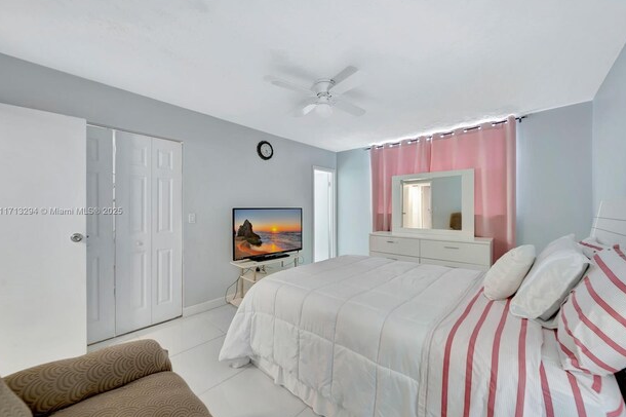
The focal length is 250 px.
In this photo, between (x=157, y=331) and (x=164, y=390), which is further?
(x=157, y=331)

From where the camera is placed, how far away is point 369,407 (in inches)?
48.3

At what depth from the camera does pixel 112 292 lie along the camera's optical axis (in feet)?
8.00

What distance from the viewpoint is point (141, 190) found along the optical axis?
2.63m

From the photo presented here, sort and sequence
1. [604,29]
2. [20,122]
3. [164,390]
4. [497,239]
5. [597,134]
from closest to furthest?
[164,390] → [604,29] → [20,122] → [597,134] → [497,239]

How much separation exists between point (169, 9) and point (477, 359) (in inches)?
92.4

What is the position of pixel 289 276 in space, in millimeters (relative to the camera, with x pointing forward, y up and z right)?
(1973, -550, -180)

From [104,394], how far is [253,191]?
273 cm

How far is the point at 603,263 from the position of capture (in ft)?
3.37

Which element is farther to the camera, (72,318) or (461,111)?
(461,111)

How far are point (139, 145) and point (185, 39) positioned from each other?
55.1 inches

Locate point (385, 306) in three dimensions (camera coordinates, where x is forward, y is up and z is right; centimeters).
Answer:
(139, -56, 42)

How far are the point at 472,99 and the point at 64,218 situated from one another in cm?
387

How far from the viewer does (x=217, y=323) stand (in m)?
2.73

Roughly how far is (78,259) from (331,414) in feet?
7.57

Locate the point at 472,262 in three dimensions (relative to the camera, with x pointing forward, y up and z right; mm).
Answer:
(2948, -662, 1961)

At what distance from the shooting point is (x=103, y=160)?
7.85ft

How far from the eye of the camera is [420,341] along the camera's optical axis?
1.12m

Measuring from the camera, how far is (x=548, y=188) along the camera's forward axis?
279 cm

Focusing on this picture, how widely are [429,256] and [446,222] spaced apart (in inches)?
21.2

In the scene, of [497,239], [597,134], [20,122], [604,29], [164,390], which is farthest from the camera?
[497,239]

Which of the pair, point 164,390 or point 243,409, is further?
point 243,409

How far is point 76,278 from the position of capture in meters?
2.08
